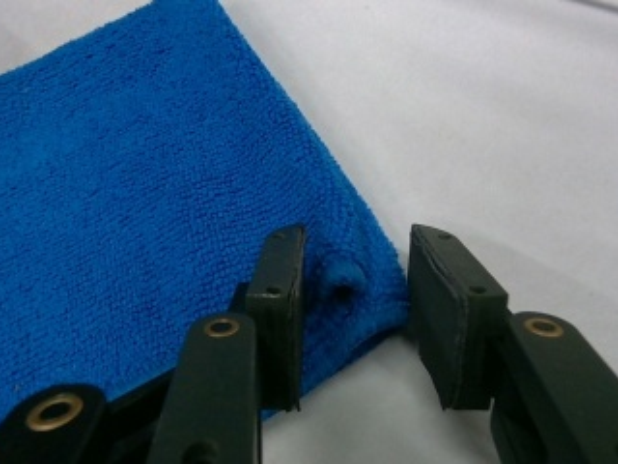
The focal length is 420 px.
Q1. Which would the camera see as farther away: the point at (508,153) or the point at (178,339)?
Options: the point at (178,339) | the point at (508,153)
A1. the point at (508,153)

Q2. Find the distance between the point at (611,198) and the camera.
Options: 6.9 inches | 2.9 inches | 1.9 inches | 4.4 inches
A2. 4.4 inches

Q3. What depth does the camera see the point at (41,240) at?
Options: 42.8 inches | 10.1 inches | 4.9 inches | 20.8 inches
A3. 4.9 inches

